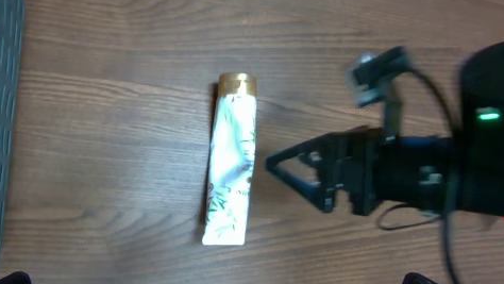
Does a 73 millimeters opening suffice to grasp the white tube across its width?
a: No b: Yes
Answer:
b
Compute the real length of the white tube.
a: 327 millimeters b: 207 millimeters
Answer:
b
how far away is the white tube from the camera in this shot
a: 112 millimeters b: 216 millimeters c: 812 millimeters d: 419 millimeters
Answer:
d
